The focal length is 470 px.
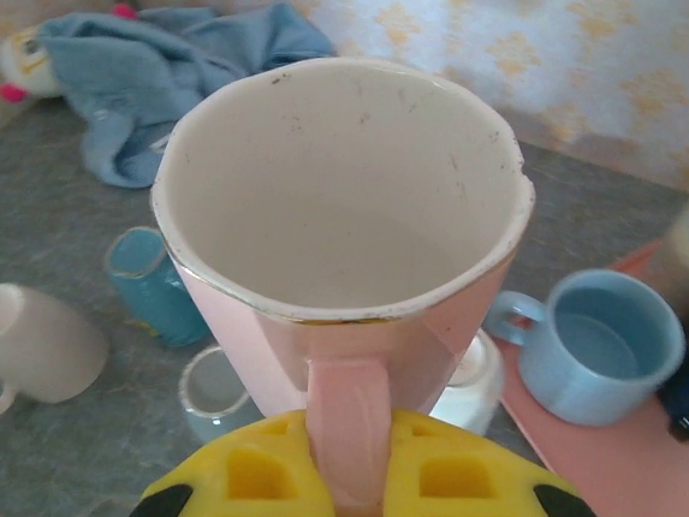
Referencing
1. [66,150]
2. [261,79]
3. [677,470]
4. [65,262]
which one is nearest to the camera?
[261,79]

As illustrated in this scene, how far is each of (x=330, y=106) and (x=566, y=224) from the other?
428 millimetres

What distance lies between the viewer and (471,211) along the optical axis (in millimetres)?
124

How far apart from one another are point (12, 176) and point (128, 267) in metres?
0.36

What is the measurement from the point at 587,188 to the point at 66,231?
59.5cm

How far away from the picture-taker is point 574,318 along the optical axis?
1.344ft

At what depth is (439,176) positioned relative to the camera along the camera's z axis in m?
0.13

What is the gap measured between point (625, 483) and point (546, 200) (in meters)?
0.28

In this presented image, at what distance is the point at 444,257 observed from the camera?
5.53 inches

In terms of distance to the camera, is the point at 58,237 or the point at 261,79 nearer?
the point at 261,79

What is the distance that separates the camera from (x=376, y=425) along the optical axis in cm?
7.7

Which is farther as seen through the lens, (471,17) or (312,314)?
(471,17)

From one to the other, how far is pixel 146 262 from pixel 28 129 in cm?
44.3

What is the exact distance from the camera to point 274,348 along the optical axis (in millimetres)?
87

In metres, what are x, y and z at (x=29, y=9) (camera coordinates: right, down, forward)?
(-0.455, -0.361, 0.688)

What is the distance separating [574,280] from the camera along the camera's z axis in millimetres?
351

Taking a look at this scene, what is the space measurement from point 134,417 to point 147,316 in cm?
9.2

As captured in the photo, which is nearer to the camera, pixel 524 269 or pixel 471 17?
pixel 524 269

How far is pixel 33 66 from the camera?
0.64 meters

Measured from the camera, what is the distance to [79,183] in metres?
0.60

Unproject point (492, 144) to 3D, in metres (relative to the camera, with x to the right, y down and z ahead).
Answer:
(0.036, -0.027, 0.111)

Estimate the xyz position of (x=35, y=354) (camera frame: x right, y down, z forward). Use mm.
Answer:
(-248, 77, 384)

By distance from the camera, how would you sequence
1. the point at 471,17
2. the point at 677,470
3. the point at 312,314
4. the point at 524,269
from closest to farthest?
the point at 312,314
the point at 677,470
the point at 524,269
the point at 471,17
